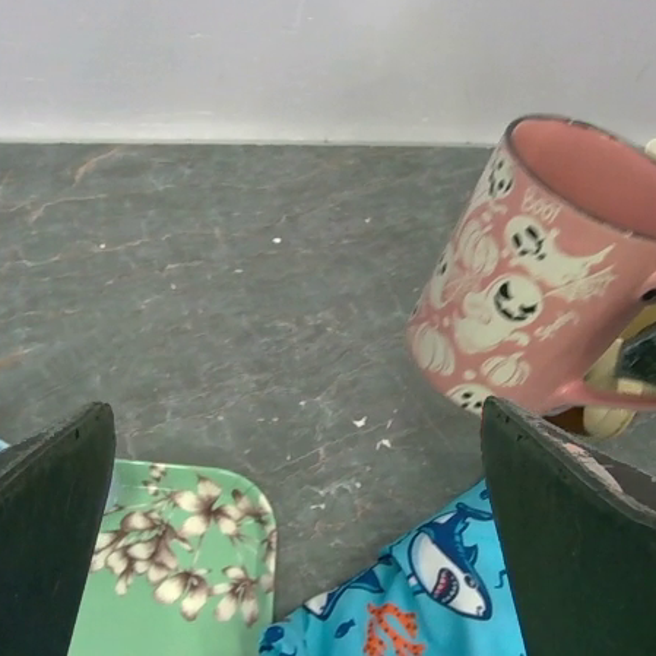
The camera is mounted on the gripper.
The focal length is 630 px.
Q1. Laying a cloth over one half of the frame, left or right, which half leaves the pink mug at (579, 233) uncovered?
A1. left

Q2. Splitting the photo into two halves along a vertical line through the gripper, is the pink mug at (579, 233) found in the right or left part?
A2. right

